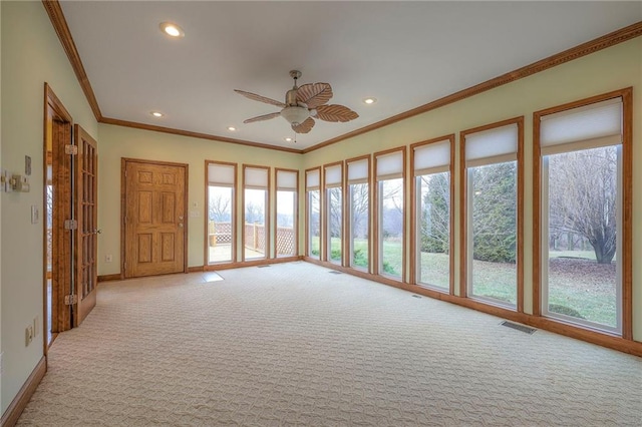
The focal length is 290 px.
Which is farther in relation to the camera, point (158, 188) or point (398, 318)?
point (158, 188)

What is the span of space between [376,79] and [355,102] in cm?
72

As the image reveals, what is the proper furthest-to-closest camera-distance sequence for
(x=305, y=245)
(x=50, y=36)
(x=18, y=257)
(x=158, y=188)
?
(x=305, y=245), (x=158, y=188), (x=50, y=36), (x=18, y=257)

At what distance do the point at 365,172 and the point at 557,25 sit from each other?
10.6ft

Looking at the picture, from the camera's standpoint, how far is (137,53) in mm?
2869

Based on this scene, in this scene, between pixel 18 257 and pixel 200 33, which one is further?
pixel 200 33

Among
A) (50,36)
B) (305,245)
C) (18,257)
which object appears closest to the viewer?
(18,257)

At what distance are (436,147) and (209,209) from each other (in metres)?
4.39

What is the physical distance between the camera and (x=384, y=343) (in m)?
2.68

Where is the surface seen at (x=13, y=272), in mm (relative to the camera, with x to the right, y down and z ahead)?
(-1823, 348, 1722)

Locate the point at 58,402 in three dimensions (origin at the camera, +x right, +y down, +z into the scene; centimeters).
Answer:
(-166, 120, 184)

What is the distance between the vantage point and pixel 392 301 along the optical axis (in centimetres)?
394

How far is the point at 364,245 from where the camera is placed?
5500 millimetres

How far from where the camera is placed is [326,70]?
318 centimetres

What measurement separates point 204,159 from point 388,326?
469 cm

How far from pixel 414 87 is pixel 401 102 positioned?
479mm

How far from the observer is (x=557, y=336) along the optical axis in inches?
112

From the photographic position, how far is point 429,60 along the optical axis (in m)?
3.00

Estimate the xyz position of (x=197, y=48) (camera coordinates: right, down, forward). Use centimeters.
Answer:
(-119, -158, 278)

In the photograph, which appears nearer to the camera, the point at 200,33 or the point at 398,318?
the point at 200,33

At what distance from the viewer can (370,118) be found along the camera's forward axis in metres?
4.83

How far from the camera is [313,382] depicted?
2.07 meters

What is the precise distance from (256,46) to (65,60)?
1.80 m
